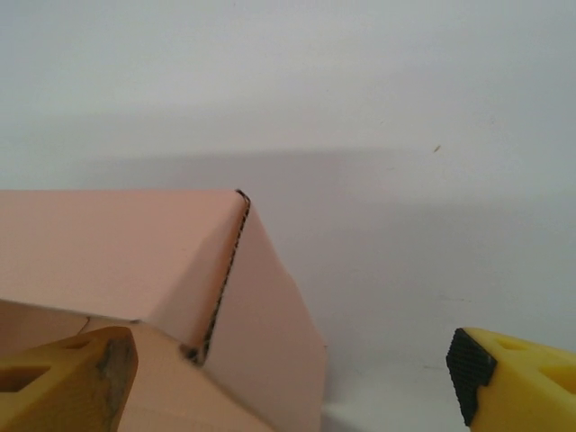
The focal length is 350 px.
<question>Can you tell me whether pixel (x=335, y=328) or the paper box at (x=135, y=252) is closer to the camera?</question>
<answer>paper box at (x=135, y=252)</answer>
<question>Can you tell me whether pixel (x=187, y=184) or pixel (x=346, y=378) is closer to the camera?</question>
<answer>pixel (x=346, y=378)</answer>
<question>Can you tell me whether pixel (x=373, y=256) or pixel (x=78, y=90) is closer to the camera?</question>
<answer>pixel (x=373, y=256)</answer>
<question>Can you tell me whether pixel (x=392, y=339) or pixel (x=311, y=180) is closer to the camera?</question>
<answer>pixel (x=392, y=339)</answer>
